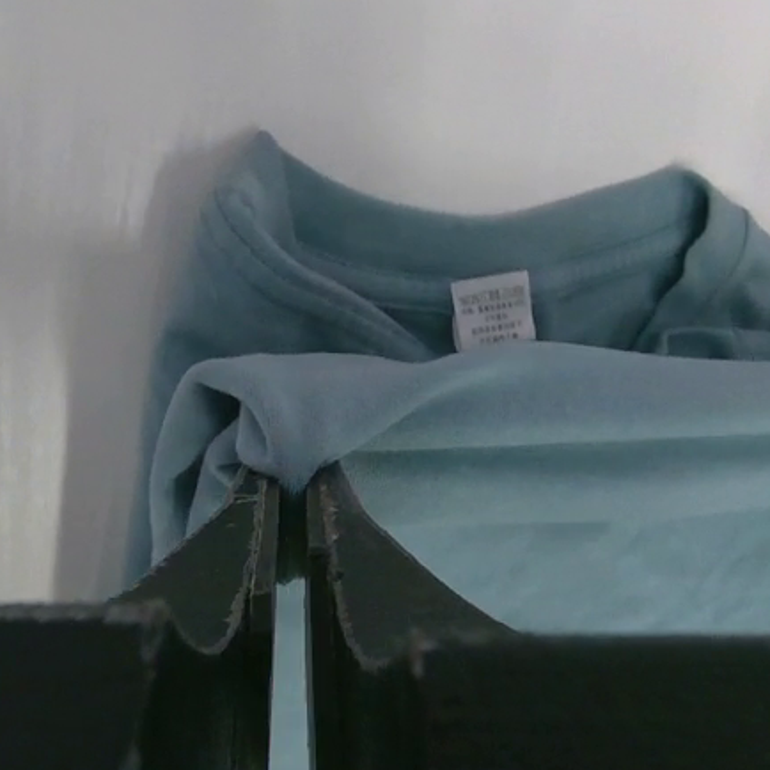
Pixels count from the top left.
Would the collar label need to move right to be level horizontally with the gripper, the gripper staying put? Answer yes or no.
No
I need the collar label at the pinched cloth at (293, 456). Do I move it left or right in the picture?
left
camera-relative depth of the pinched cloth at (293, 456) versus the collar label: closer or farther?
closer
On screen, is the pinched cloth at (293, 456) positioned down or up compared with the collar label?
down
